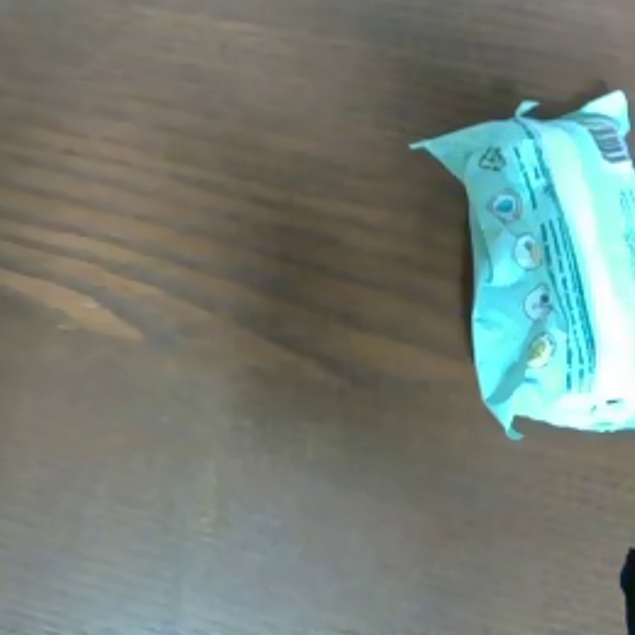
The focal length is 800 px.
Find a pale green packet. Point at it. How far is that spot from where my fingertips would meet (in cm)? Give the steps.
Where the fingertips would meet: pixel (228, 568), depth ~ 9.5 cm
Pale green packet: pixel (584, 362), depth ~ 24.8 cm
Forward = object depth - fingertip depth = 24.8 - 9.5 = 15.3 cm
Right of the fingertips ~ 11.0 cm
Down from the fingertips ~ -1.0 cm
Distance = sqrt(forward**2 + right**2 + down**2) = sqrt(15.3**2 + 11.0**2 + (-1.0)**2) = 18.9 cm
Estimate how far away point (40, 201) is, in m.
0.320
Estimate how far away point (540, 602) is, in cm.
26.2
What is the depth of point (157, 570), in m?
0.276
